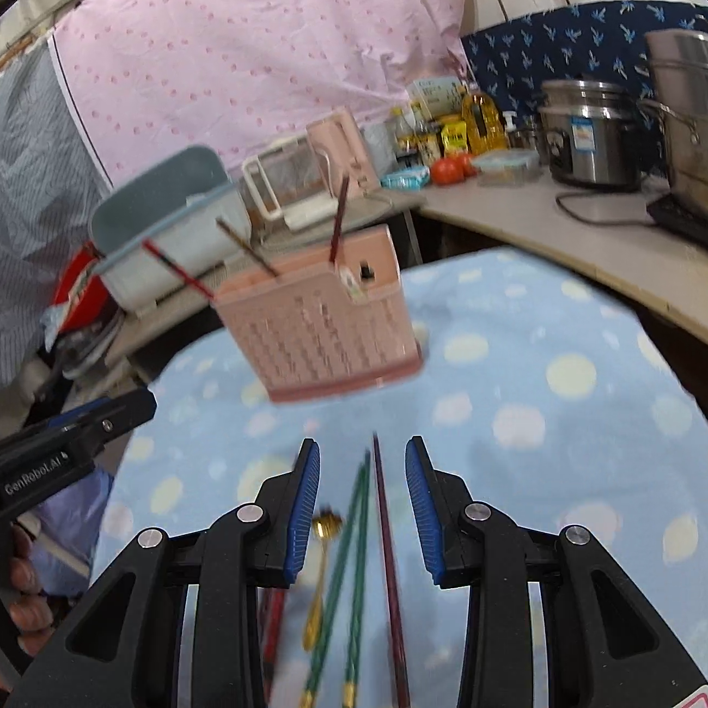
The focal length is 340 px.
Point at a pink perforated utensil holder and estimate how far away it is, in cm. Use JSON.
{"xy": [309, 340], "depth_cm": 33.4}
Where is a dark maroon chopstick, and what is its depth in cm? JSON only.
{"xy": [397, 642], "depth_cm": 16.7}
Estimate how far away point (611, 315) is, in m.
0.330
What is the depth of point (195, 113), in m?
0.669
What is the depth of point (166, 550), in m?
0.061
